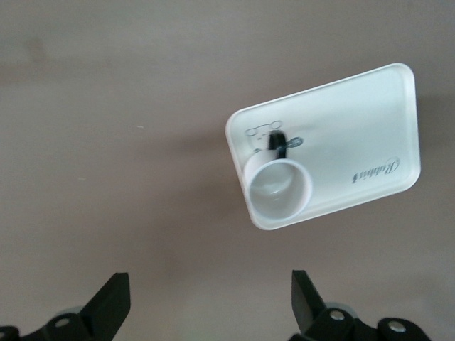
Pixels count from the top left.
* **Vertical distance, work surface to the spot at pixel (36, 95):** 0 millimetres.
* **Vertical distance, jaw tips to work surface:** 303 millimetres.
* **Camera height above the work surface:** 440 millimetres.
